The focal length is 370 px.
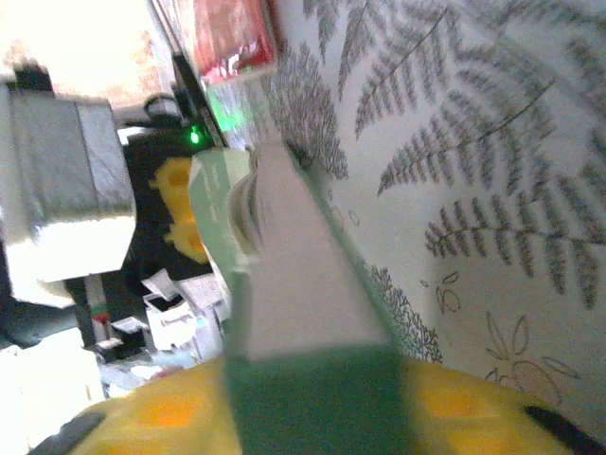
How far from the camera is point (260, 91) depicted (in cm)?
17.2

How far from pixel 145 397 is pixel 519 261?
75 millimetres

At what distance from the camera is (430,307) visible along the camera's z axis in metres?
0.10

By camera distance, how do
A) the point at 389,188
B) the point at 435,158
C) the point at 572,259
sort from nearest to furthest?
the point at 572,259, the point at 435,158, the point at 389,188

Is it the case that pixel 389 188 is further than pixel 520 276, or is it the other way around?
pixel 389 188

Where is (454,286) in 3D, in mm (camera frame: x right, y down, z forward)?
(36, 14, 89)

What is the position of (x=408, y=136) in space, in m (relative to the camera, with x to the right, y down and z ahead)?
(0.024, -0.021, 0.087)

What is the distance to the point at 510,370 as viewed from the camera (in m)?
0.08

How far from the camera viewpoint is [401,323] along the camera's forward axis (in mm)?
120

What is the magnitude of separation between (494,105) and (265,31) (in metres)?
0.09

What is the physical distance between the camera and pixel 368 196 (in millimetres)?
113

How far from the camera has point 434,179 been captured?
0.08 meters

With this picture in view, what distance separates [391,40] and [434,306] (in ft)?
0.22

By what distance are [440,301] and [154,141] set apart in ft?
0.84

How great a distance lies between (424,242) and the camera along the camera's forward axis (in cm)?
9.5

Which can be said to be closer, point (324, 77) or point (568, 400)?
point (568, 400)

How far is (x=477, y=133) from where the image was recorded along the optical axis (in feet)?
0.23
